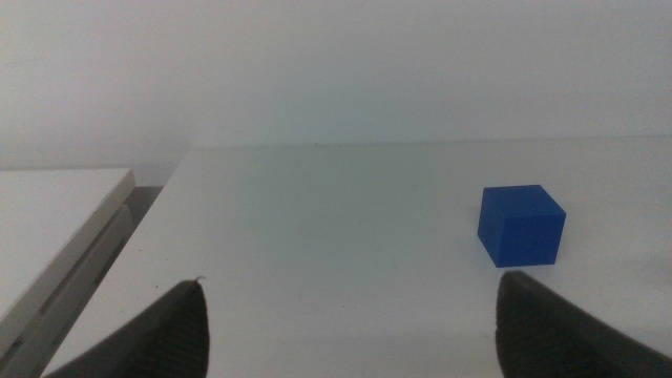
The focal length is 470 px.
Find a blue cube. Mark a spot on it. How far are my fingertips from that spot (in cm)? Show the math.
Where the fingertips would meet: pixel (351, 313), depth ≈ 11.9 cm
Blue cube: pixel (521, 222), depth ≈ 37.9 cm
Forward = object depth − fingertip depth = 37.9 − 11.9 = 26.0 cm
Right of the fingertips ≈ 14.4 cm
Down from the fingertips ≈ -0.5 cm
Straight-line distance = √(forward² + right² + down²) = √(26.0² + 14.4² + (-0.5)²) = 29.7 cm
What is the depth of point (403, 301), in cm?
37.0
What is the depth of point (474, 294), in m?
0.376
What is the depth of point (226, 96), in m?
0.599
